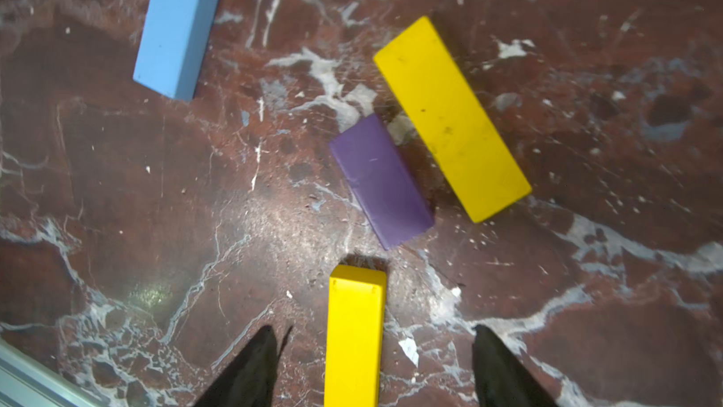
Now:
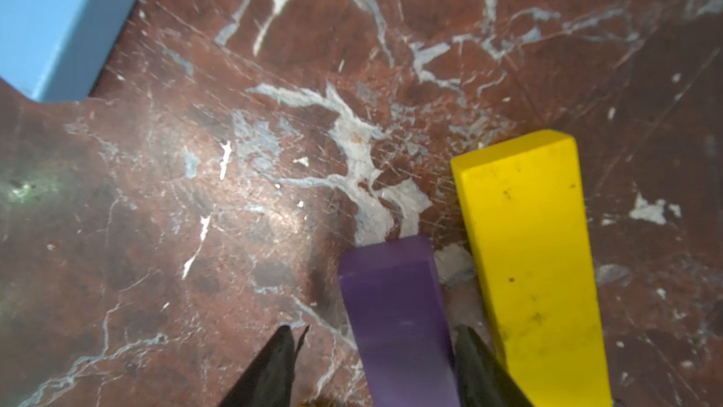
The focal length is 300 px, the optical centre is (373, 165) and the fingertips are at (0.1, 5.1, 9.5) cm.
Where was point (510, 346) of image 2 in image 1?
[440, 156]
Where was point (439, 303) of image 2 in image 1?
[387, 141]
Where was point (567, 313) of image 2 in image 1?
[465, 121]
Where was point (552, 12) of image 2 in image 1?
out of view
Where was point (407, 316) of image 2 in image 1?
[372, 155]
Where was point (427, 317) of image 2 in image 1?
[386, 154]
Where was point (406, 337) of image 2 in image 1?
[377, 168]
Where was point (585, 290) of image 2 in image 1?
[470, 102]
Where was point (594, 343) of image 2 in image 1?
[492, 137]
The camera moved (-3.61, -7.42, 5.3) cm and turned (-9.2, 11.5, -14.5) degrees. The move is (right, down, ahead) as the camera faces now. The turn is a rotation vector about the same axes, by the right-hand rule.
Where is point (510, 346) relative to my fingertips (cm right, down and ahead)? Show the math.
In image 1: (440, 156)
Lens distortion: small
Corrected for the turn = (440, 156) rotated by (9.2, -11.5, 14.5) degrees = (386, 118)
Parallax in y = 118 − 346 = -228 px
Pixels from centre = 118 − 165 = -47 px
Depth = (focal length × move down − pixels from centre × move ahead) ÷ parallax = (300 × (-7.42) − (-47) × 5.3) ÷ (-228) = (-2226 − (-249.1)) ÷ (-228) = -1976.9 ÷ (-228) = 8.7 cm
Right of the camera ≈ 4.0 cm
Down from the camera ≈ 4.9 cm
From the fingertips = (right, down, depth) − fingertips = (4.0, 4.9, 8.7) − (0.1, 5.1, 9.5) = (3.9, -0.2, -0.8) cm
Would closing now pinch that exact spot? maybe
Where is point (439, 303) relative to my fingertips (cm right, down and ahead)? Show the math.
In image 1: (387, 141)
Lens distortion: small
Corrected for the turn = (387, 141) rotated by (9.2, -11.5, 14.5) degrees = (339, 88)
Parallax in y = 88 − 303 = -215 px
Pixels from centre = 88 − 165 = -77 px
Depth = (focal length × move down − pixels from centre × move ahead) ÷ parallax = (300 × (-7.42) − (-77) × 5.3) ÷ (-215) = (-2226 − (-408.1)) ÷ (-215) = -1817.9 ÷ (-215) = 8.5 cm
Right of the camera ≈ 1.9 cm
Down from the camera ≈ 3.6 cm
From the fingertips = (right, down, depth) − fingertips = (1.9, 3.6, 8.5) − (0.1, 5.1, 9.5) = (1.8, -1.5, -1.0) cm
Would closing now pinch that exact spot? maybe
